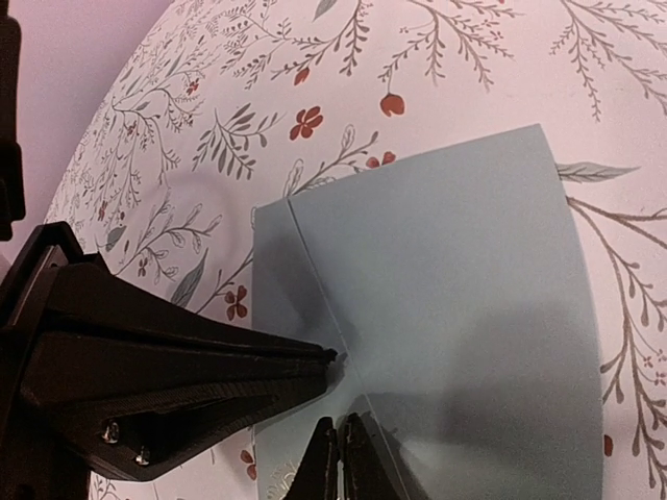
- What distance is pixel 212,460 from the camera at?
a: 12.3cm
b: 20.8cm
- a
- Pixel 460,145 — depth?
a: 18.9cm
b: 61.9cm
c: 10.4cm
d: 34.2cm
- c
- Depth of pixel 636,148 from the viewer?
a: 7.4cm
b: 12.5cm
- a
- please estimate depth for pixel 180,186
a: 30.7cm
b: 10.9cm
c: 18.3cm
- c
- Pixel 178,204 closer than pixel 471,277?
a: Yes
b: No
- b
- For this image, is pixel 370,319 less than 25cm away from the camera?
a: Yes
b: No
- a
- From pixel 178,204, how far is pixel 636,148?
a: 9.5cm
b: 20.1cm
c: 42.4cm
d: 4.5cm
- b
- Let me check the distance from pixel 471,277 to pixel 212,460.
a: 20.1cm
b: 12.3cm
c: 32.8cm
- b
